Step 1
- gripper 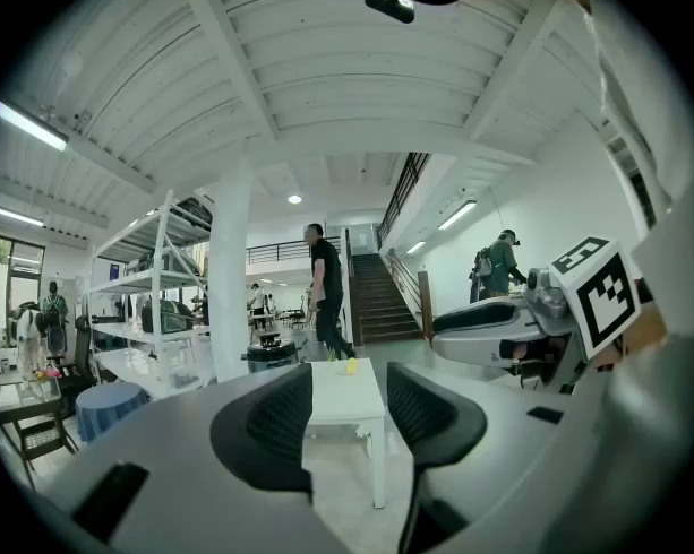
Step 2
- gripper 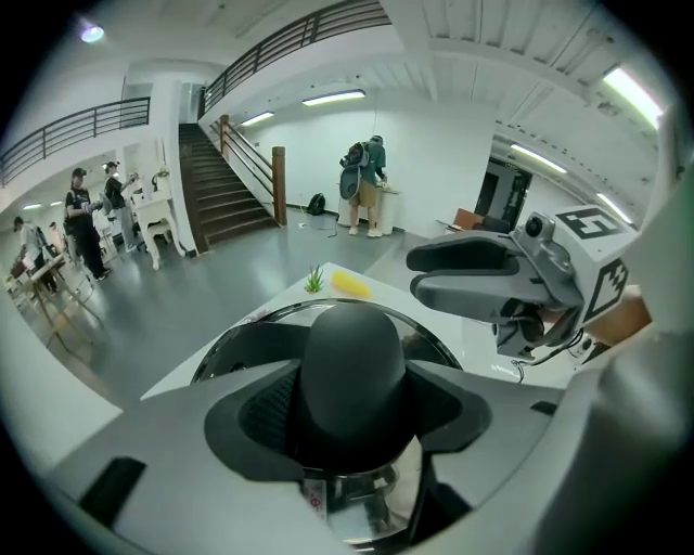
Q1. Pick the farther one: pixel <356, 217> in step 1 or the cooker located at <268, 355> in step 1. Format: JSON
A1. {"estimate": "pixel <356, 217> in step 1"}

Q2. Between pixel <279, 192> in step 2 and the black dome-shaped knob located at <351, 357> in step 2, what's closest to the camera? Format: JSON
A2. {"estimate": "black dome-shaped knob located at <351, 357> in step 2"}

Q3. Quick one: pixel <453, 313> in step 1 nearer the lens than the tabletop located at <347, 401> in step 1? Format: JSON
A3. {"estimate": true}

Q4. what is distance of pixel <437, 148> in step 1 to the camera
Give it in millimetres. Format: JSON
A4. {"estimate_mm": 1439}

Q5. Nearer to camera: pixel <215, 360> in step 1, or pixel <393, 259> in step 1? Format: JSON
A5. {"estimate": "pixel <215, 360> in step 1"}

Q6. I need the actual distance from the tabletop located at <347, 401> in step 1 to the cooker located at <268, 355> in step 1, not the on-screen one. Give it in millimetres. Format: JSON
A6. {"estimate_mm": 402}

